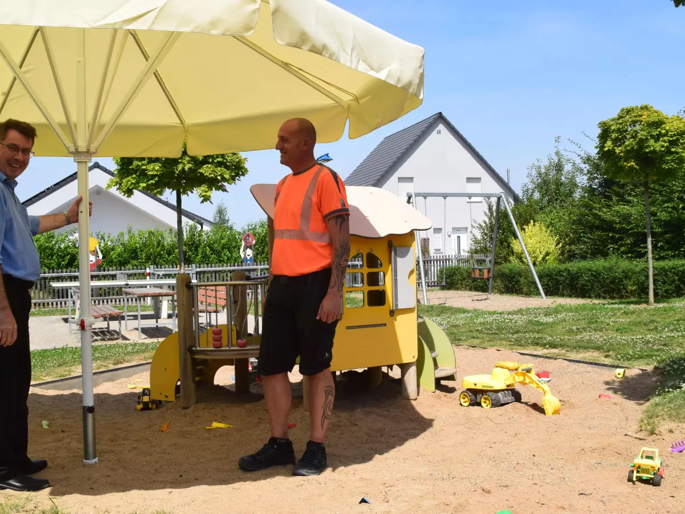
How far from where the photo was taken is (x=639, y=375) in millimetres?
6504

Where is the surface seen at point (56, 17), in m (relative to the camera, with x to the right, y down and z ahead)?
(-1.09, -0.91, 2.62)

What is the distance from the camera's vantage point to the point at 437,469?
392cm

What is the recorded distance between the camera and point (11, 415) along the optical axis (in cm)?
364

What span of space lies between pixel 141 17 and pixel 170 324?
41.5ft

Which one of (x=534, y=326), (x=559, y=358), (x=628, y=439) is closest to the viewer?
(x=628, y=439)

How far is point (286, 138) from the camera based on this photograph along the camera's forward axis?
390cm

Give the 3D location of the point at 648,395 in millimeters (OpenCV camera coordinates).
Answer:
(2457, 1111, 5626)

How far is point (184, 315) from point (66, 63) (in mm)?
2055

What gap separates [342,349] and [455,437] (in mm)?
1131

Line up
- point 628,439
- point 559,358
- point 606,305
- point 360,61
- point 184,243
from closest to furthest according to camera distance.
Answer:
point 360,61 < point 628,439 < point 559,358 < point 606,305 < point 184,243

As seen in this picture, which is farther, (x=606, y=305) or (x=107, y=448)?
(x=606, y=305)

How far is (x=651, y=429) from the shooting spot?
4432 millimetres

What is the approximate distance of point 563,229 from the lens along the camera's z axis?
1003 inches

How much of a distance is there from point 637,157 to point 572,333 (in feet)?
20.4

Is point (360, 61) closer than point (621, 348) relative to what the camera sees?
Yes

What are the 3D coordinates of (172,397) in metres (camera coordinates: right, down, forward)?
(-1.37, 1.13, 5.57)

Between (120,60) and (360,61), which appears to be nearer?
(360,61)

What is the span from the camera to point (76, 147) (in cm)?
408

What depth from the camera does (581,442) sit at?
4.41 meters

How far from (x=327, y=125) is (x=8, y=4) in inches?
113

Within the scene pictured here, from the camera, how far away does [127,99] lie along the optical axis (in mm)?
3948

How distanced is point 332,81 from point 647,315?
934 centimetres
